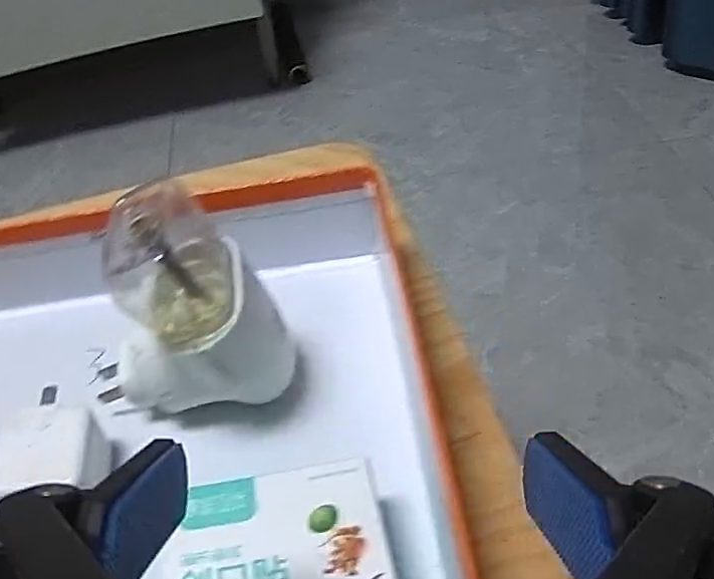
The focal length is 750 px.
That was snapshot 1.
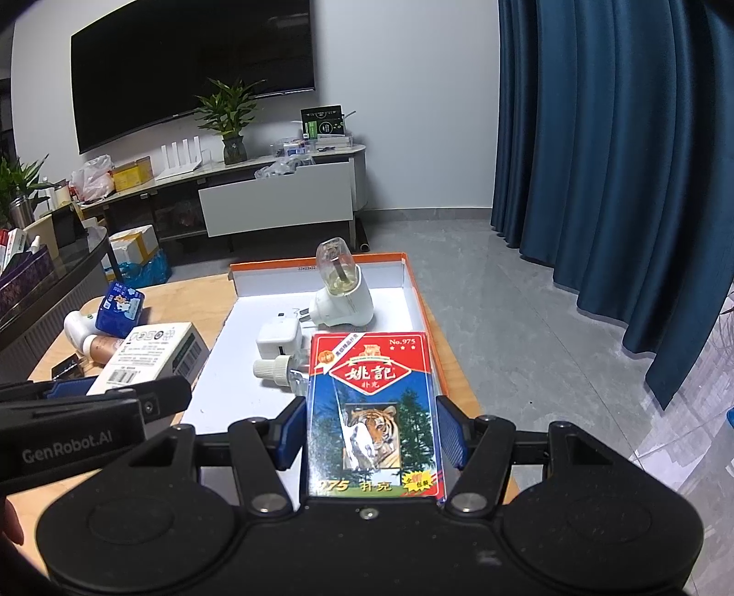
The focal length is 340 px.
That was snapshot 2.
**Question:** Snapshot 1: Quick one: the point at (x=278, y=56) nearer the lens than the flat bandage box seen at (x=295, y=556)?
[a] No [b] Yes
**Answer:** a

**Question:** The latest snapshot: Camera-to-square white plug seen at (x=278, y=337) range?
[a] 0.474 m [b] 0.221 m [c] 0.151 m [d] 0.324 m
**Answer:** d

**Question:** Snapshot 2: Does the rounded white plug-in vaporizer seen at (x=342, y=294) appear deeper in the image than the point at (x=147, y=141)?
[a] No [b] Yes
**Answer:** a

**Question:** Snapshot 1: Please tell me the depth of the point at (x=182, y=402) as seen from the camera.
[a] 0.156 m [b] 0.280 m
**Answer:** b

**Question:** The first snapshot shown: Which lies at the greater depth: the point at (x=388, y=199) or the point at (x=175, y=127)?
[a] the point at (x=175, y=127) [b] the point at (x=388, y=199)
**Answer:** a

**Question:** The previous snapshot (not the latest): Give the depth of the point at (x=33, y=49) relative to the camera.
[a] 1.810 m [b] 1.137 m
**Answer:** b

